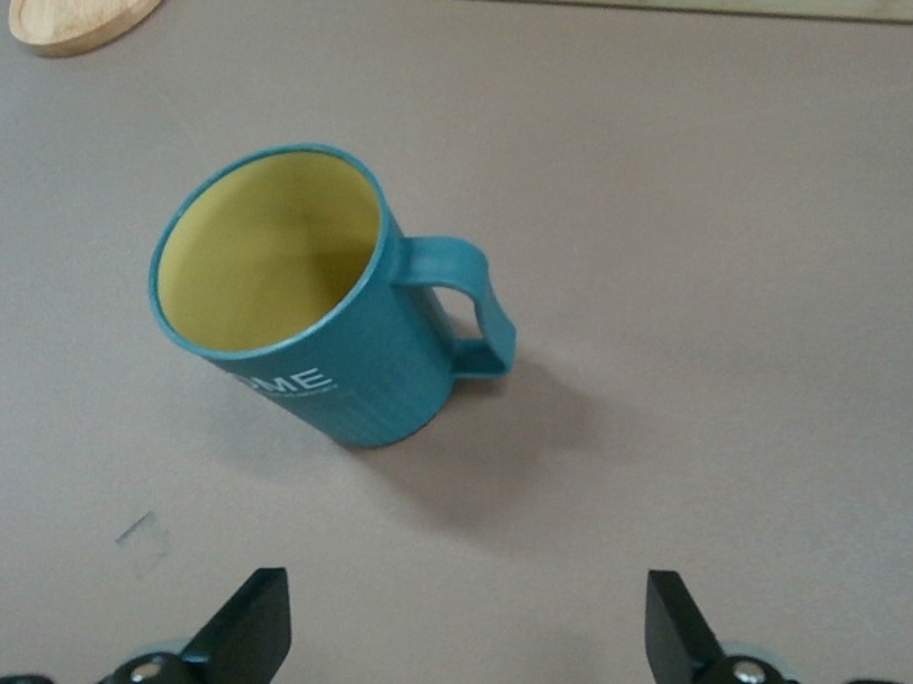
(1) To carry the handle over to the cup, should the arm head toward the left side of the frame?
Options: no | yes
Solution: yes
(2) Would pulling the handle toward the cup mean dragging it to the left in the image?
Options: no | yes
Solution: yes
